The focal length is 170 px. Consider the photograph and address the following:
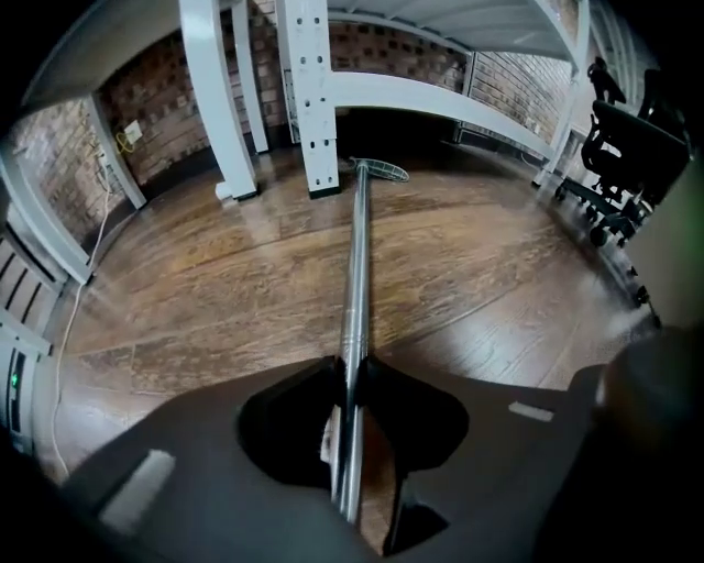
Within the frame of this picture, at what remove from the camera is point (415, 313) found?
0.138 m

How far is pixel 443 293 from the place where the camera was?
149mm

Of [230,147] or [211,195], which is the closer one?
[230,147]

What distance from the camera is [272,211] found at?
0.244 metres

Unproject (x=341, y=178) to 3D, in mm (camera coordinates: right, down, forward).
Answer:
(-22, -209, 312)

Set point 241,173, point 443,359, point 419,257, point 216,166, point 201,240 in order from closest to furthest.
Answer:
point 443,359, point 419,257, point 201,240, point 241,173, point 216,166

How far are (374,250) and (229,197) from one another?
355 mm

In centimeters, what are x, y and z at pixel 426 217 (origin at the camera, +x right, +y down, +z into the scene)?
(10.9, -9.2, 22.5)

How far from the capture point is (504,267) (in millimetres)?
167

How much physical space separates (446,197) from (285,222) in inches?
11.15

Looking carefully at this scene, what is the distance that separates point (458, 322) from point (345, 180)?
31.3 centimetres

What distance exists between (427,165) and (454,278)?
1.306ft

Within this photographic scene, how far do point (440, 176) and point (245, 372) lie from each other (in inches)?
19.44

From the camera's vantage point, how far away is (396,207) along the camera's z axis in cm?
24.0

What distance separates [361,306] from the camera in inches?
4.88

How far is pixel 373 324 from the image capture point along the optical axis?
0.437 ft

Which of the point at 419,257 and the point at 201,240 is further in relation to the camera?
the point at 201,240

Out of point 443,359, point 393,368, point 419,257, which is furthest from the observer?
point 419,257

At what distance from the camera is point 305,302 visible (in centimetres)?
14.6

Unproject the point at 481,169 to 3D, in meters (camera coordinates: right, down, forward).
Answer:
(0.436, -0.372, 0.416)

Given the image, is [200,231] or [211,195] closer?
[200,231]

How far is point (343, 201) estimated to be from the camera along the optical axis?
0.251 meters

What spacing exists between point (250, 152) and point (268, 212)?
63.7 centimetres
